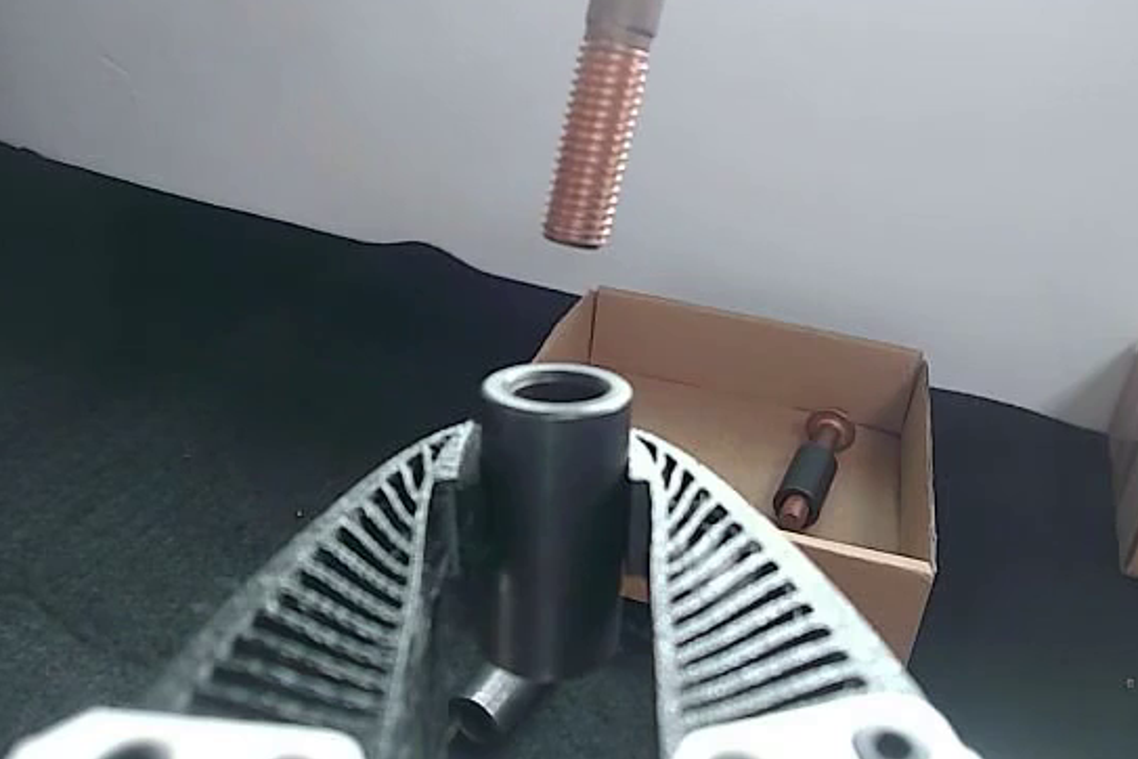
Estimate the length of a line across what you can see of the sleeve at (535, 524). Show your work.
Physical span: about 1.7 cm
Edge pixels: (485, 524), (625, 524)
Apparent span = 625 - 485 = 140 px
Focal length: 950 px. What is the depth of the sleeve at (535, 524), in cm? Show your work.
Depth = focal length * physical span / apparent span = 950 * 1.7 / 140 = 11.5 cm
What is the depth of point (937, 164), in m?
0.435
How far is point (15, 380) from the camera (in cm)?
42.1
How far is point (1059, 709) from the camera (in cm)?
29.8
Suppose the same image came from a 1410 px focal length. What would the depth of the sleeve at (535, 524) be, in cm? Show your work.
Depth = focal length * physical span / apparent span = 1410 * 1.7 / 140 = 17.1 cm
